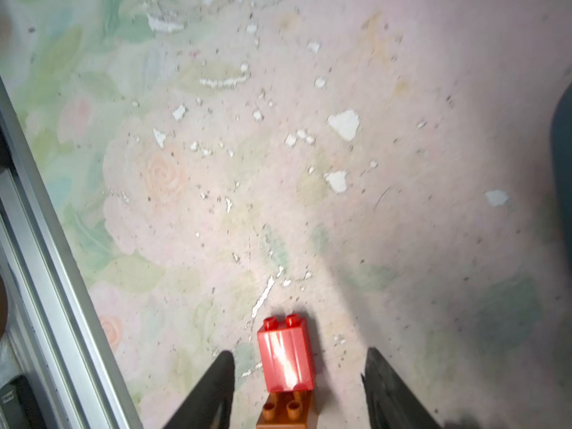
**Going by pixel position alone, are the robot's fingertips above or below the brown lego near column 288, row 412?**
Above.

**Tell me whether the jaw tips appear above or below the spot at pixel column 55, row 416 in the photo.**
Above.

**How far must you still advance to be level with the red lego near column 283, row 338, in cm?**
~5 cm.

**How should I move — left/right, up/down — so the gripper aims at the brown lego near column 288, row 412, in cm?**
Left 0 cm, down 7 cm.

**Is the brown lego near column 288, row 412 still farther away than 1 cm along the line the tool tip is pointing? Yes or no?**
Yes.

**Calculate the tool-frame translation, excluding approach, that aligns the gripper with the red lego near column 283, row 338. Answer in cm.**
Left 1 cm, down 4 cm.

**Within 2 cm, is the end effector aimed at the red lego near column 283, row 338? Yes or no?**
No.

